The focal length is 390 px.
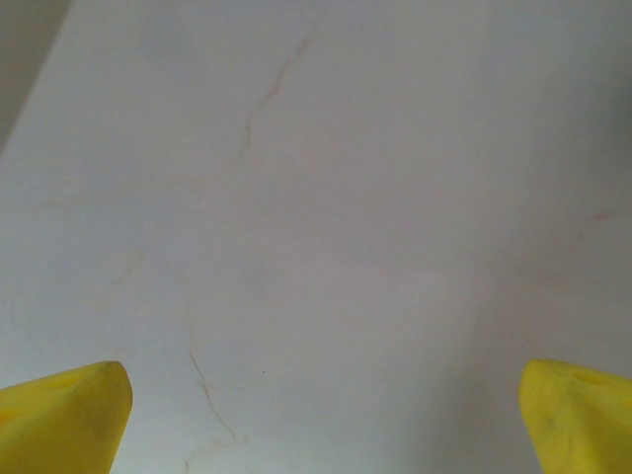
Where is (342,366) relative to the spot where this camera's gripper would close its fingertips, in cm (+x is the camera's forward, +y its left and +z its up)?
(8.4, -1.0, -2.5)

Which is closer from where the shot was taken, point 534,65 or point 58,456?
point 58,456

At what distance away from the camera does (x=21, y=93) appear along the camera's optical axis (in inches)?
11.28

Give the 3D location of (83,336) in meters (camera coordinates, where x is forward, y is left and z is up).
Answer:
(0.210, 0.127, -0.054)

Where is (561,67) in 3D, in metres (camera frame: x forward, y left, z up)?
(0.204, -0.130, 0.090)

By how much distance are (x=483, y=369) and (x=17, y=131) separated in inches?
13.08

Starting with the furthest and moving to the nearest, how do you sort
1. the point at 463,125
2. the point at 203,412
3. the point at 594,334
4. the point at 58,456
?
the point at 463,125, the point at 203,412, the point at 594,334, the point at 58,456

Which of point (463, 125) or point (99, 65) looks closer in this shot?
point (463, 125)

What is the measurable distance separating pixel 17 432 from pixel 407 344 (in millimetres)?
145

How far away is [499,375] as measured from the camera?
0.16 meters

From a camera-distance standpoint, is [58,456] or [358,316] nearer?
[58,456]

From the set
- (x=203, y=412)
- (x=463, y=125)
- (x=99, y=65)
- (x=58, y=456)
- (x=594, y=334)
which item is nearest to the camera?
(x=58, y=456)

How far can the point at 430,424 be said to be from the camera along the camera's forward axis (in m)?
0.16

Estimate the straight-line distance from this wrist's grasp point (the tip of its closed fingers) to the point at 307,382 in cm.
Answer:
9.1

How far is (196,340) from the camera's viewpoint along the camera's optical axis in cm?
19.6

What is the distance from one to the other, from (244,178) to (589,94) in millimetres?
186

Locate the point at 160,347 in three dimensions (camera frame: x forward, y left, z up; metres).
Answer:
(0.199, 0.080, -0.057)

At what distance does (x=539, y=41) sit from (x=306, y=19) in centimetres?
14.0

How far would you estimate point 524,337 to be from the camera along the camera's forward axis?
16.6cm

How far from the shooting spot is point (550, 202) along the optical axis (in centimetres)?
18.2

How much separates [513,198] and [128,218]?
0.21 metres

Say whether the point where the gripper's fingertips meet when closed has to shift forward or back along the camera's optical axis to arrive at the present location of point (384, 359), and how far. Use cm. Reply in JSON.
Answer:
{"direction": "forward", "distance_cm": 8.1}

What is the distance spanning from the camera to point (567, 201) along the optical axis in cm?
18.1

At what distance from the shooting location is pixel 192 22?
27.5cm

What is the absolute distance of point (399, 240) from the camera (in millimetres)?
192

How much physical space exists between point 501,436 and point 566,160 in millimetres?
131

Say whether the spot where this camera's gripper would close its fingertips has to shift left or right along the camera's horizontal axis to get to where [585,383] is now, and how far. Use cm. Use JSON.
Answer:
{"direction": "right", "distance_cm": 5.2}
